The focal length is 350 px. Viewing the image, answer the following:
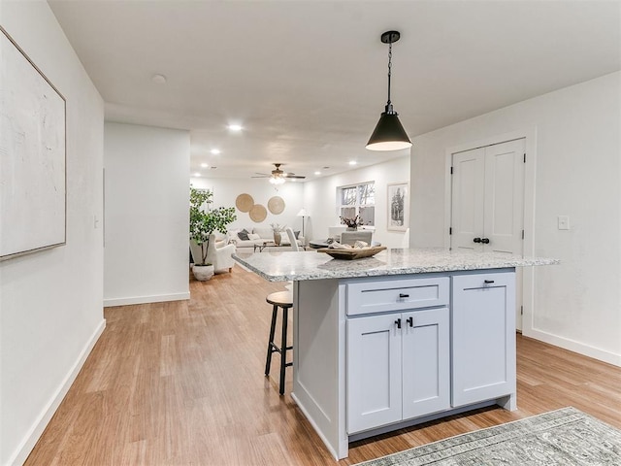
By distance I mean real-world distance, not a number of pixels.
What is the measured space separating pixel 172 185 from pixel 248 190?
21.5 feet

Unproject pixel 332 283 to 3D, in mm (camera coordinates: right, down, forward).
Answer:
(108, 253, 1755)

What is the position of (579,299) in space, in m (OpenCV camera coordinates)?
(2.40, 0.59, 3.16)

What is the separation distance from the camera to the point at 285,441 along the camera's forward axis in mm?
1871

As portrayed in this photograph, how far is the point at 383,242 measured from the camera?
26.5ft

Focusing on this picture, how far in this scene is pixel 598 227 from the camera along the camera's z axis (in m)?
3.02

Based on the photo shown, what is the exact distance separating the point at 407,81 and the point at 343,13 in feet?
3.96

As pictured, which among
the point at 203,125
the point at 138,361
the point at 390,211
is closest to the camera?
the point at 138,361

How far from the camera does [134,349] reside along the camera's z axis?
10.4 ft

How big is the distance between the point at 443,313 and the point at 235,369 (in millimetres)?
1668

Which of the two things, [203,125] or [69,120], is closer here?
[69,120]

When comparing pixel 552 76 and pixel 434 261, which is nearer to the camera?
pixel 434 261

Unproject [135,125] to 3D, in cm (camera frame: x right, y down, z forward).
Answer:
(-226, -138, 457)

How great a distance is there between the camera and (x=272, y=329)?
107 inches

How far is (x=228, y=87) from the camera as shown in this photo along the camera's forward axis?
3252mm

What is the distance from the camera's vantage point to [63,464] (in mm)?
1679

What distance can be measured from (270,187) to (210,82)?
8.44 meters

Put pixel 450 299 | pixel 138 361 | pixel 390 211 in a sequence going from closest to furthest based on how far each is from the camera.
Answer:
1. pixel 450 299
2. pixel 138 361
3. pixel 390 211

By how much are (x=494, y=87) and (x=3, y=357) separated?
155 inches

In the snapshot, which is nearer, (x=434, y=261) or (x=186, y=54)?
(x=434, y=261)

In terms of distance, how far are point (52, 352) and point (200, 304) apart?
2.63m

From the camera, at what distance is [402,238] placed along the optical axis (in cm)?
739

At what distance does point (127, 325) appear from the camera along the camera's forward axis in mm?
3797
